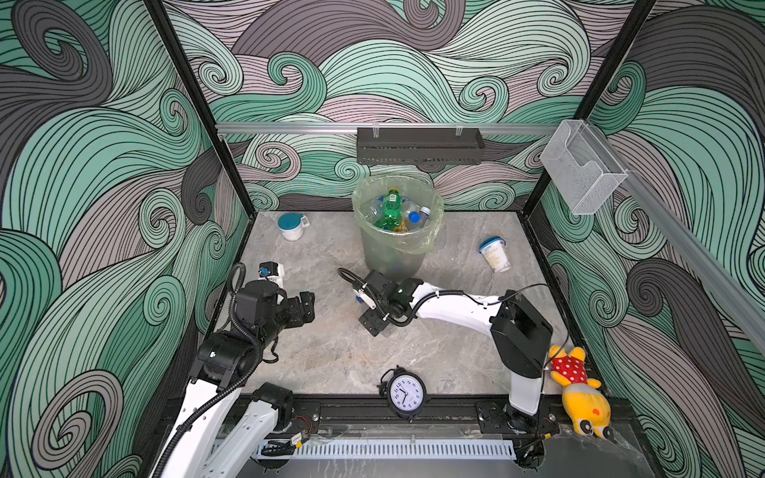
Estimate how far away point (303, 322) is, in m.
0.61
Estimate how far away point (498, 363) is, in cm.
84.2
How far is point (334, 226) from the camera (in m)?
1.19
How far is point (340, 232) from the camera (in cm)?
116.7
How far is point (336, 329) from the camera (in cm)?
90.9
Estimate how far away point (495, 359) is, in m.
0.85
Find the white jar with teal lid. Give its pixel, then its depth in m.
(291, 225), 1.084 m
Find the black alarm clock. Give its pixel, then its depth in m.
(404, 392), 0.766 m
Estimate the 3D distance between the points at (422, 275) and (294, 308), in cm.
54.7
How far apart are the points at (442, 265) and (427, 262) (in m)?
0.06
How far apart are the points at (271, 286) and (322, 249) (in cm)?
59.9
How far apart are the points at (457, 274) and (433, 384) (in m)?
0.38
